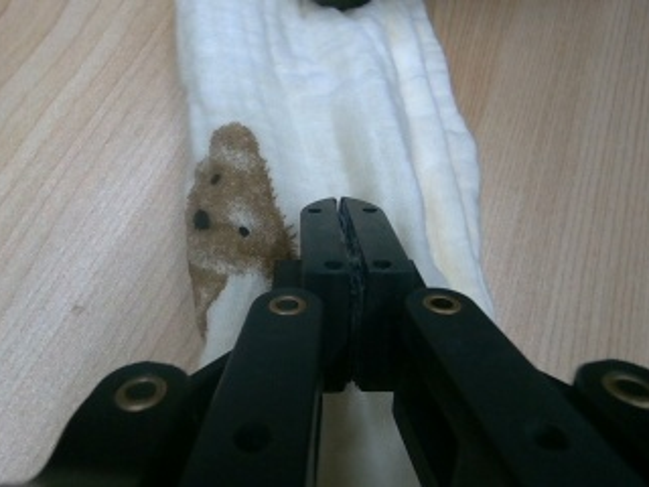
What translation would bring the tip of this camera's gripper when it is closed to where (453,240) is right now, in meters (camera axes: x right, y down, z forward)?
(0.025, -0.003, -0.008)

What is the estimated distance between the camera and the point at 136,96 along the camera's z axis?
12.3cm

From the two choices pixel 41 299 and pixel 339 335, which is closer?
pixel 339 335

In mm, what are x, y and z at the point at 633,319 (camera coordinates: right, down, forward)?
(83, 20, 121)

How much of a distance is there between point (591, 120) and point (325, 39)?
0.089 metres

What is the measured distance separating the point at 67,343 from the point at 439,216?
92 millimetres

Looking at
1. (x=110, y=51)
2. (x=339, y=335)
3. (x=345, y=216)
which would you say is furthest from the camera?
(x=110, y=51)

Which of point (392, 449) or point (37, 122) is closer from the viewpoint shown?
point (392, 449)

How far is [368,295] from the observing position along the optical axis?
77mm

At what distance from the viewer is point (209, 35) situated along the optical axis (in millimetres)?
107

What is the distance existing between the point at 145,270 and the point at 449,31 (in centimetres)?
12.2

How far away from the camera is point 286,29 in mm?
119

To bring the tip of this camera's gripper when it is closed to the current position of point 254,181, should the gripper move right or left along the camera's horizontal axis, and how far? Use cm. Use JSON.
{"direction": "left", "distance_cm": 2.1}

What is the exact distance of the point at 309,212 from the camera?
98 millimetres

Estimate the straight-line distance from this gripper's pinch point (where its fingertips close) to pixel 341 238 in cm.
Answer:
2.5

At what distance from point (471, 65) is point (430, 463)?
12.2 cm

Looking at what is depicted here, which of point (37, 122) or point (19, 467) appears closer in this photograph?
point (19, 467)

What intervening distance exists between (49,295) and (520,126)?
0.139 m

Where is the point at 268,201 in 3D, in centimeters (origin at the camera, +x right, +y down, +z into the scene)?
(-1.2, -0.9, 9.7)

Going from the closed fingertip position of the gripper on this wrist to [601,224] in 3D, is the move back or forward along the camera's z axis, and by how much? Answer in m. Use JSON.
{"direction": "forward", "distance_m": 0.018}

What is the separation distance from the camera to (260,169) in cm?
9.9

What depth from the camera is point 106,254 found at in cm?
10.7

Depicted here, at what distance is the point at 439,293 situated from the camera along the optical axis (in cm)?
7.6

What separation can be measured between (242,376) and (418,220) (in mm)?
61

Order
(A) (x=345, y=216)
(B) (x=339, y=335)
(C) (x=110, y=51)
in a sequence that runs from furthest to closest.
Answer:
1. (C) (x=110, y=51)
2. (A) (x=345, y=216)
3. (B) (x=339, y=335)

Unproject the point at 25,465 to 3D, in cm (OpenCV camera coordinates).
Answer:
(-6.3, 4.7, 9.0)

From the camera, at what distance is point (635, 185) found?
13.6cm
